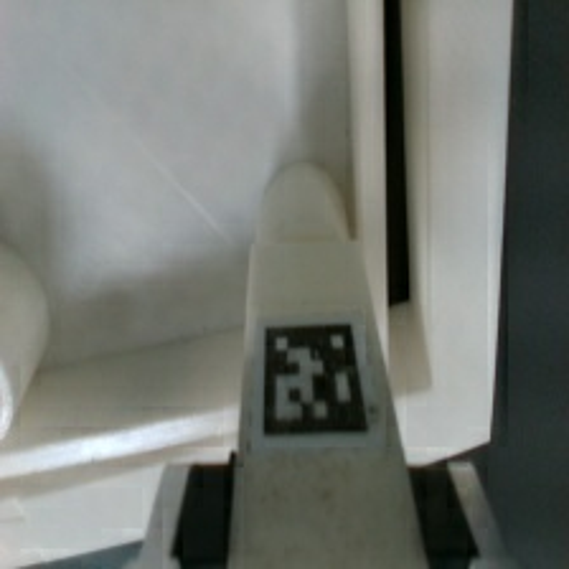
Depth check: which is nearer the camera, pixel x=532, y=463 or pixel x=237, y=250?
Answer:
Pixel x=237, y=250
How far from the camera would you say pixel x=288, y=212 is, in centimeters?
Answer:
10.7 centimeters
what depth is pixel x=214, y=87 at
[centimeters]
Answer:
12.9 centimeters
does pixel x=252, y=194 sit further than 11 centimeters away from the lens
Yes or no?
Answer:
Yes
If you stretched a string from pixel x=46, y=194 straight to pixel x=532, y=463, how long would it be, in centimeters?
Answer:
20.9 centimeters
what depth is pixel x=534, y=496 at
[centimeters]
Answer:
18.9 centimeters
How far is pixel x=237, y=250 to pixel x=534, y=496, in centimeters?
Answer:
15.4 centimeters
